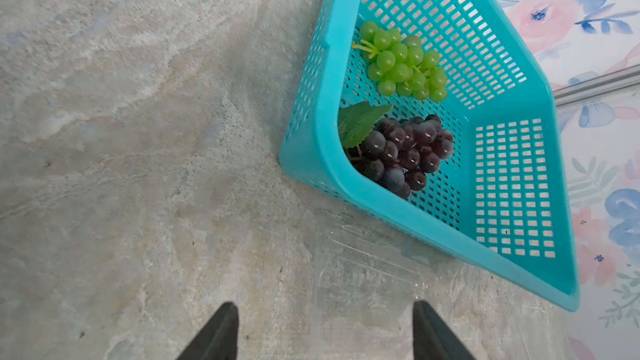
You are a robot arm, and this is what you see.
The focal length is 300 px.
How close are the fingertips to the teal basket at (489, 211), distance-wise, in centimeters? about 34.6 cm
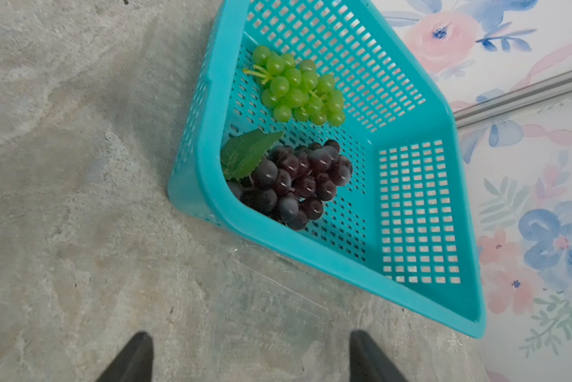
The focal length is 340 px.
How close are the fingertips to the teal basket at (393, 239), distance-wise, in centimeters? about 35.6 cm
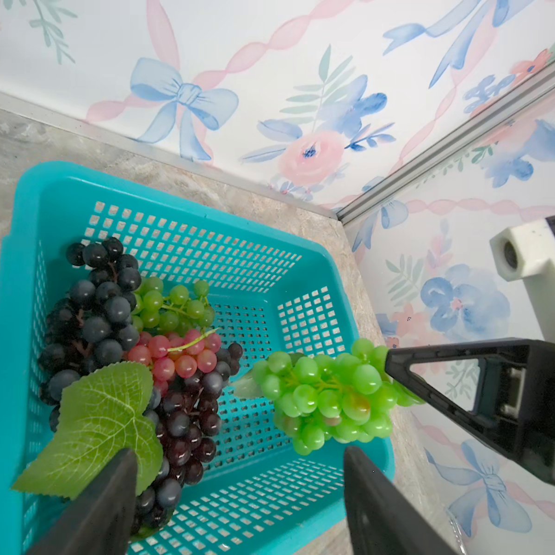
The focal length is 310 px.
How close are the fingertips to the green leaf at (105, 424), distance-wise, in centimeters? about 10.5 cm
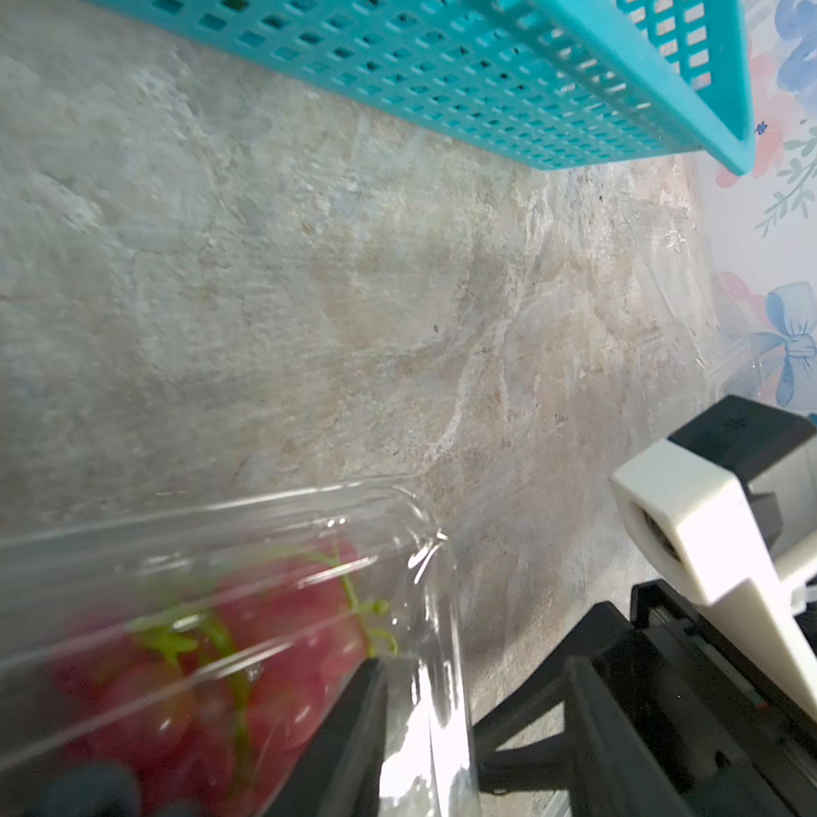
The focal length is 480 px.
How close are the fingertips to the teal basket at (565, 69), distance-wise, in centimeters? about 15.9 cm
